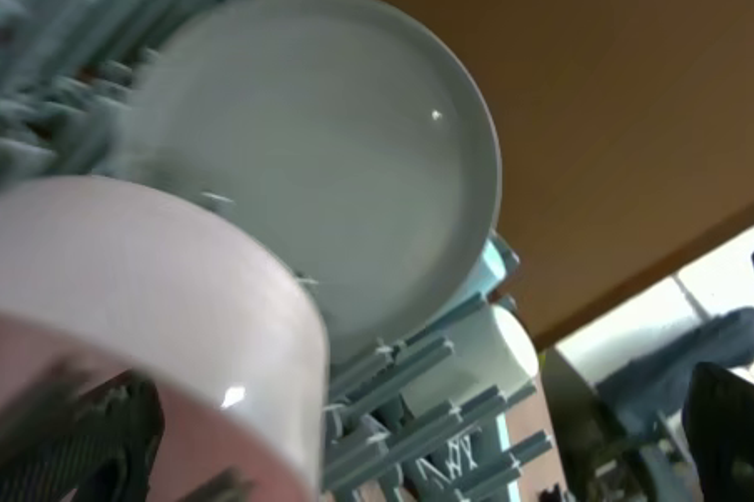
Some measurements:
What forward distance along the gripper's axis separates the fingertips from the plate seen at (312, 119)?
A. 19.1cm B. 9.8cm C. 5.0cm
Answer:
A. 19.1cm
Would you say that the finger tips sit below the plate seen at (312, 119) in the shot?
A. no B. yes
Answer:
B. yes
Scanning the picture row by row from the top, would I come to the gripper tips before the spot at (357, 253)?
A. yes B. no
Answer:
B. no
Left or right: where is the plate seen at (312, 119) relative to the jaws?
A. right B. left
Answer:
B. left
